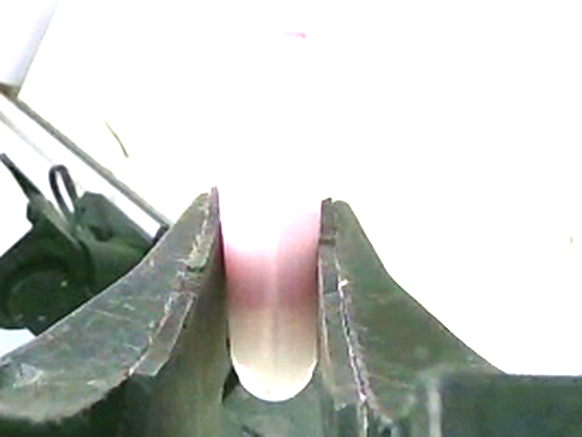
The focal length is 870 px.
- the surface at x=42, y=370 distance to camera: 3.1 inches
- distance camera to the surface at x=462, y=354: 3.3 inches
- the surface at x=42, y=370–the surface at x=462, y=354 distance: 1.5 inches
